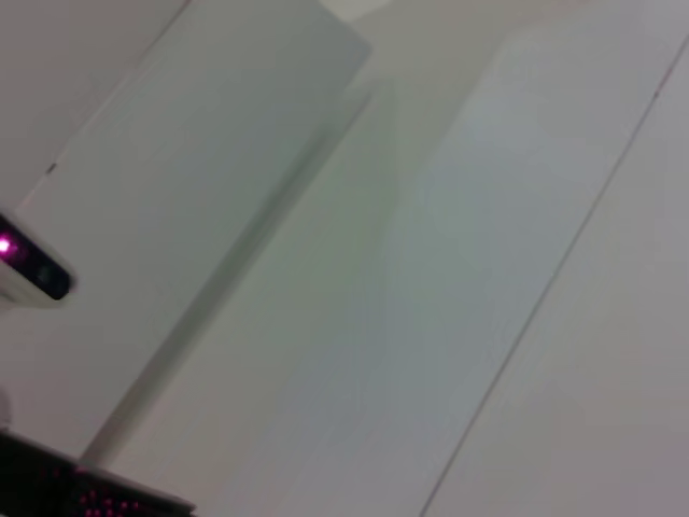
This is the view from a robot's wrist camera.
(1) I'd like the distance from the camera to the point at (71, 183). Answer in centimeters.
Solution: Approximately 106.9 centimeters.
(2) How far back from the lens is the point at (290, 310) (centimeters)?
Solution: Roughly 93.6 centimeters.
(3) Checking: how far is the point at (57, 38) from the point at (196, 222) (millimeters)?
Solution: I'd say 383 millimeters.
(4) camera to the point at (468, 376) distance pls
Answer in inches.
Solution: About 25.0 inches from the camera.
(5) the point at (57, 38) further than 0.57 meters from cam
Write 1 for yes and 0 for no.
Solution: 1
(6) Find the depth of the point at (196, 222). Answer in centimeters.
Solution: Roughly 114.6 centimeters.
